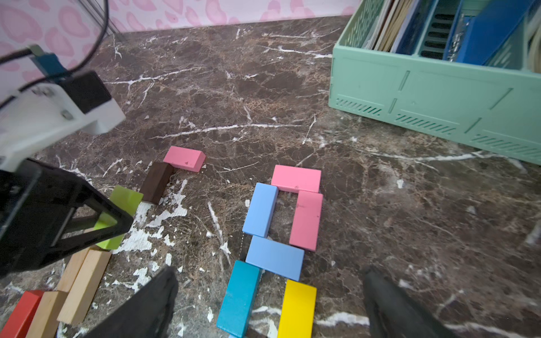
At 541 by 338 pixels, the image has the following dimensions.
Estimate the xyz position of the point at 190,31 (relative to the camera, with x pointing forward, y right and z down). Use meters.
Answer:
(0.503, -0.207, -0.344)

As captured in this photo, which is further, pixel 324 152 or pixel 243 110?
pixel 243 110

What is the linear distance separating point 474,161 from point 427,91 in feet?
0.328

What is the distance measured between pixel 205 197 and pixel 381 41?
0.930ft

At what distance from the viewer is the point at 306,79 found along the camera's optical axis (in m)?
0.335

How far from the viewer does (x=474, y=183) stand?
21.1cm

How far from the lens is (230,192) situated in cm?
26.9

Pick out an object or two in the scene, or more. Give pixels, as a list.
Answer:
- red block [20,315]

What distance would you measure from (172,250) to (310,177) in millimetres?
201

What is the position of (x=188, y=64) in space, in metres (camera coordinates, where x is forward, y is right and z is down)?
(0.434, -0.182, -0.224)

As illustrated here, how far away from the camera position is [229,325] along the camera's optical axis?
0.188m

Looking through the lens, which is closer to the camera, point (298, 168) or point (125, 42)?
point (298, 168)

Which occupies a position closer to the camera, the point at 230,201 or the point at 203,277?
the point at 203,277

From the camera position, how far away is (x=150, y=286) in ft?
0.256

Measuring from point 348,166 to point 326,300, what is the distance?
14.8 cm

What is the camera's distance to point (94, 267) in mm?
246

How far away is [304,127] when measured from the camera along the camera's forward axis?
291 mm

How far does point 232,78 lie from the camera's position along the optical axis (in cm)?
37.9
